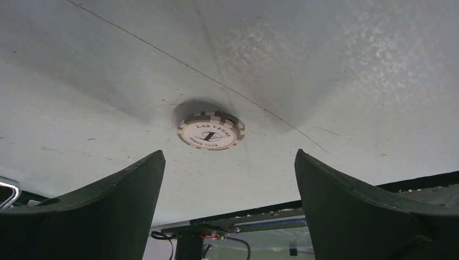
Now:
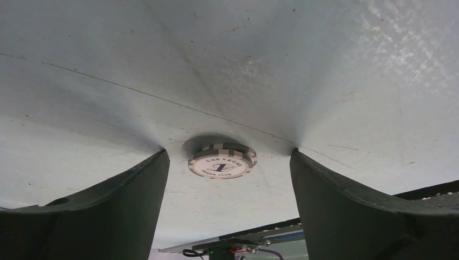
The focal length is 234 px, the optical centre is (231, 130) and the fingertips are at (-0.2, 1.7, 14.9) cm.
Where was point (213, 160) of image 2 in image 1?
[203, 127]
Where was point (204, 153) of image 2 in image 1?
[196, 118]
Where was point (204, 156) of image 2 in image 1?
[195, 120]
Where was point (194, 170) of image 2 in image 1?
[182, 136]
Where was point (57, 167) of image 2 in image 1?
[35, 119]
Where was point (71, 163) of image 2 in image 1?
[52, 117]
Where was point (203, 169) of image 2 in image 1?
[191, 136]
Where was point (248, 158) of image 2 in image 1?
[238, 129]
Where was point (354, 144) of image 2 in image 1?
[337, 129]
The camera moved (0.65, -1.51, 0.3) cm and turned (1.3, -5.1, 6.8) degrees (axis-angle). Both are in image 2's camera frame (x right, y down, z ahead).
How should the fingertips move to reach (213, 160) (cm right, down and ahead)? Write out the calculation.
In image 1: (203, 127)
Lens distortion: small
With the camera's turn undone = (203, 127) rotated by (-1.3, 5.1, -6.8) degrees = (224, 134)
Disparity in y = 134 − 160 = -26 px
Pixels from centre = 134 − 130 = 4 px
Depth = (focal length × move down − pixels from centre × move ahead) ÷ disparity = (234 × (-1.51) − 4 × 0.3) ÷ (-26) = (-353.34 − 1.2) ÷ (-26) = -354.54 ÷ (-26) = 13.6 cm
Right of the camera = (x − centre x) × depth ÷ focal length = (213 − 231) × 13.6 ÷ 234 = -1.0 cm
Down from the camera = (y − centre y) × depth ÷ focal length = (160 − 130) × 13.6 ÷ 234 = 1.7 cm
Offset = (right, down, depth) − fingertips = (-1.0, 1.7, 13.6) − (-0.2, 1.7, 14.9) = (-0.8, 0.0, -1.3) cm
Between the fingers? yes
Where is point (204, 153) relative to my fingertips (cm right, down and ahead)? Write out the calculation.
In image 1: (196, 118)
Lens distortion: small
With the camera's turn undone = (196, 118) rotated by (-1.3, 5.1, -6.8) degrees = (216, 126)
Disparity in y = 126 − 153 = -27 px
Pixels from centre = 126 − 130 = -4 px
Depth = (focal length × move down − pixels from centre × move ahead) ÷ disparity = (234 × (-1.51) − (-4) × 0.3) ÷ (-27) = (-353.34 − (-1.2)) ÷ (-27) = -352.14 ÷ (-27) = 13.0 cm
Right of the camera = (x − centre x) × depth ÷ focal length = (204 − 231) × 13.0 ÷ 234 = -1.5 cm
Down from the camera = (y − centre y) × depth ÷ focal length = (153 − 130) × 13.0 ÷ 234 = 1.3 cm
Offset = (right, down, depth) − fingertips = (-1.5, 1.3, 13.0) − (-0.2, 1.7, 14.9) = (-1.3, -0.4, -1.9) cm
Between the fingers? maybe
